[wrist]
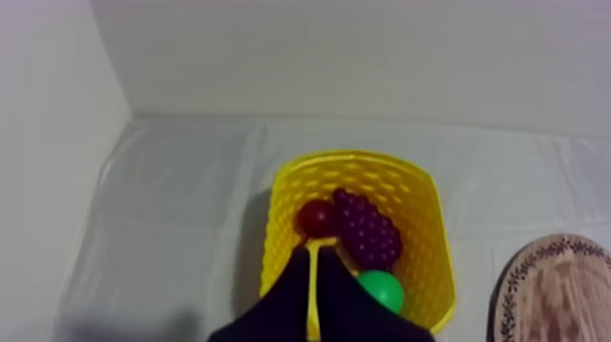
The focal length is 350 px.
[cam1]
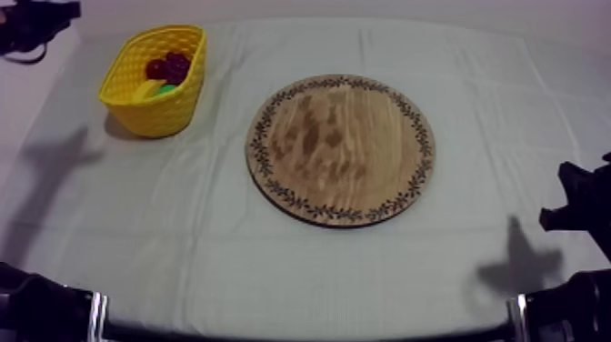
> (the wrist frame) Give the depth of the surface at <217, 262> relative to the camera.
46.8 cm
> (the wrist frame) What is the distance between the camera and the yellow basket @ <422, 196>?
41.0 cm
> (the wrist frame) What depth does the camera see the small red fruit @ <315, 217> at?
46.0 cm
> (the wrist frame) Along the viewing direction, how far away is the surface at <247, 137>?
61.7 cm
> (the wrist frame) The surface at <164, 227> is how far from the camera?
50.6 cm
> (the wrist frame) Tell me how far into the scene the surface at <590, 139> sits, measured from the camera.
60.9 cm
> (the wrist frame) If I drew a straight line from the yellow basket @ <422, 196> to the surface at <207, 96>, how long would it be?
42.5 cm
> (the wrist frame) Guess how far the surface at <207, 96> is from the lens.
62.7 cm
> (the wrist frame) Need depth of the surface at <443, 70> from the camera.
55.1 cm
